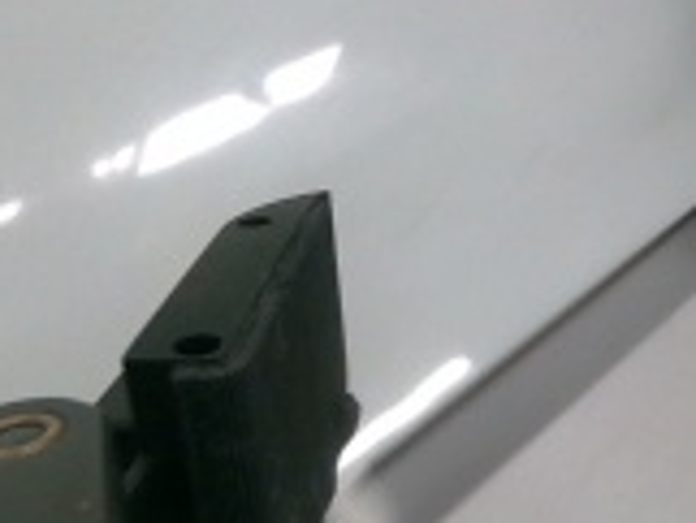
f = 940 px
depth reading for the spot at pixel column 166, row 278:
8.1 in
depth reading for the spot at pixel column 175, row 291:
3.7 in
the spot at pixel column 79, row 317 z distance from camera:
7.7 in
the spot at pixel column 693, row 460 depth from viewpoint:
9.7 in
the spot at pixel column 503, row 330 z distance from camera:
9.2 in
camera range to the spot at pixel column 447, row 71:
9.7 in
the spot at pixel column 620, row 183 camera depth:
10.3 in
